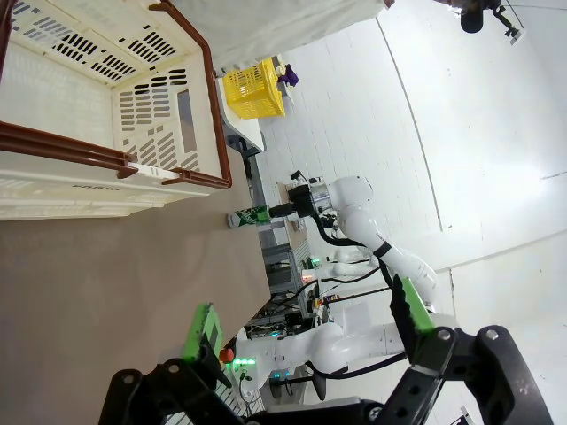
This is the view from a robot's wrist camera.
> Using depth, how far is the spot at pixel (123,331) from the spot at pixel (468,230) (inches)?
160.0 in
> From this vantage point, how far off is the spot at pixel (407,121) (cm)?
373.4 cm
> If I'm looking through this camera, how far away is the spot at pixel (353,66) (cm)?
387.1 cm
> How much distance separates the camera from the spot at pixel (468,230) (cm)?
359.3 cm
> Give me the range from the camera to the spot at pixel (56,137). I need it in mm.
156 mm
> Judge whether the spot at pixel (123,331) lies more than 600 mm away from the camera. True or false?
False
